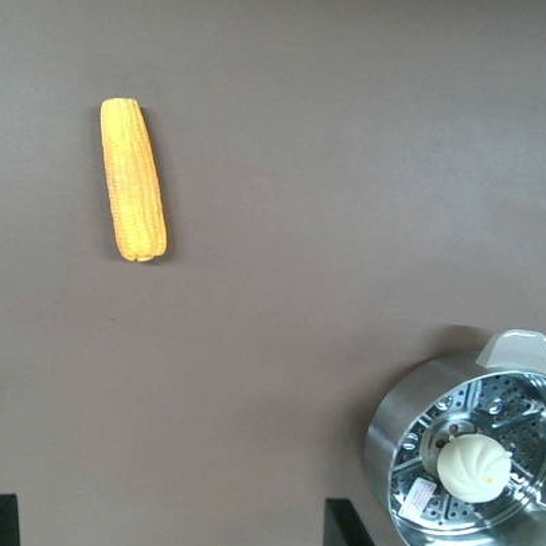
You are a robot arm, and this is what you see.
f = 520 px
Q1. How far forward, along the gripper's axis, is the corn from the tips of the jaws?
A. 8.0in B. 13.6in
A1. B

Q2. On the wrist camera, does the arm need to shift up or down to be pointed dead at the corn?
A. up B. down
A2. A

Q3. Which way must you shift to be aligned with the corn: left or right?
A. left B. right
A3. A

